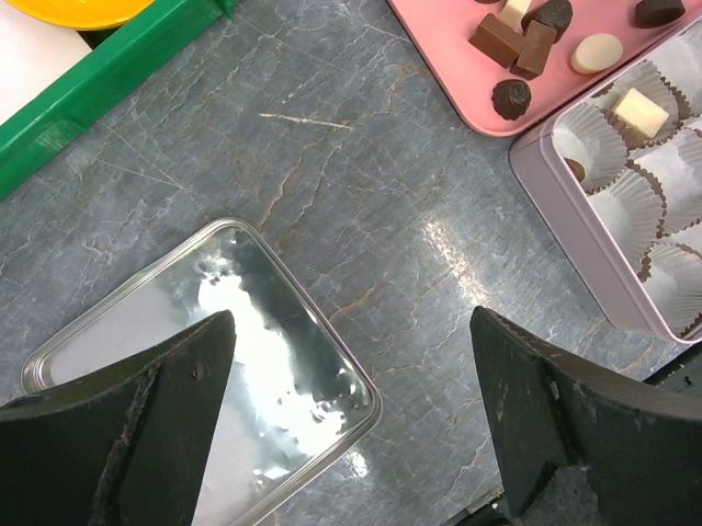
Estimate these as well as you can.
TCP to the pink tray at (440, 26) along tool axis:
0.258 m
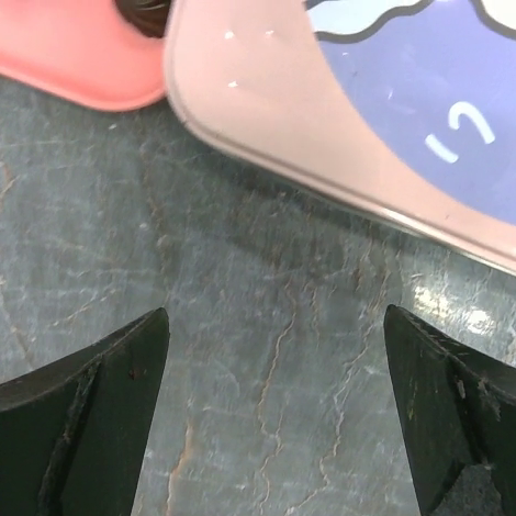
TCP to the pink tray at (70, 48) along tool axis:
0.079 m
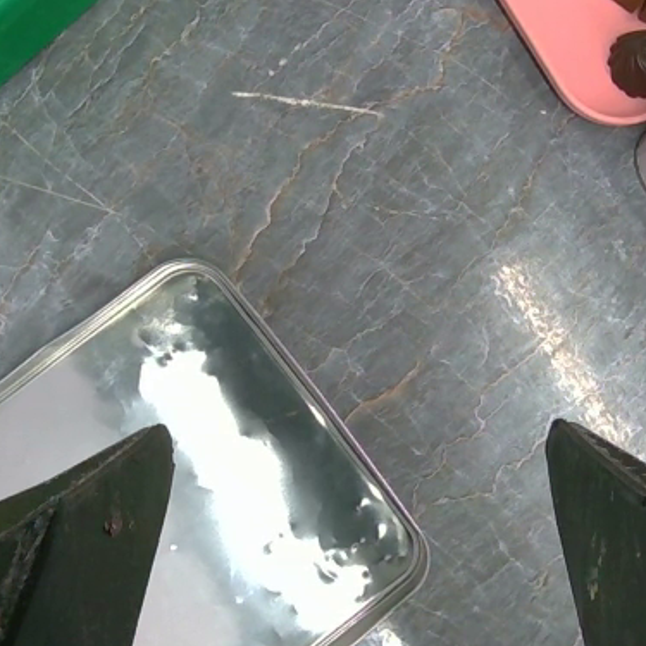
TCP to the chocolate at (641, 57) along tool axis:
0.211 m
